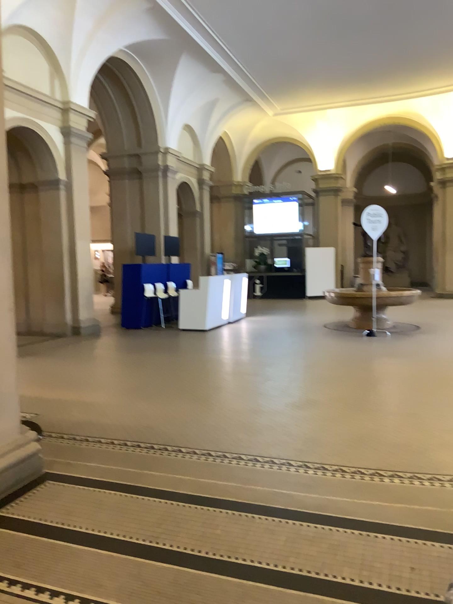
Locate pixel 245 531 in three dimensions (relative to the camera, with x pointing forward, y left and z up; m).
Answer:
(2.72, -0.11, -1.27)

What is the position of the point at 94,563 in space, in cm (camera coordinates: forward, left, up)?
(243, 63, -130)

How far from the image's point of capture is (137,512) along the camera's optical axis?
2941 millimetres

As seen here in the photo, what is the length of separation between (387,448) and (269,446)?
893 mm

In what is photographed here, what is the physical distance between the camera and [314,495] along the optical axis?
123 inches

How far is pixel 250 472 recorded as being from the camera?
3.49m

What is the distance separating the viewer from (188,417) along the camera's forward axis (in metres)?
4.59

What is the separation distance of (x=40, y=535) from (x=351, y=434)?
248 cm

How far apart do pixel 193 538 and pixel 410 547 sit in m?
1.10

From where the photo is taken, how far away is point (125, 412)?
4.67 m

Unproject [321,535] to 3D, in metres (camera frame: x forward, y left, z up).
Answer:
(2.66, -0.50, -1.27)

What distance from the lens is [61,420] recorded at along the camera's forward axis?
449 cm

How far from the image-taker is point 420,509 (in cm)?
287

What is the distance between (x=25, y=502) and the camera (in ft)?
10.1

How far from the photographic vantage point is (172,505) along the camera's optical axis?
3.03 meters
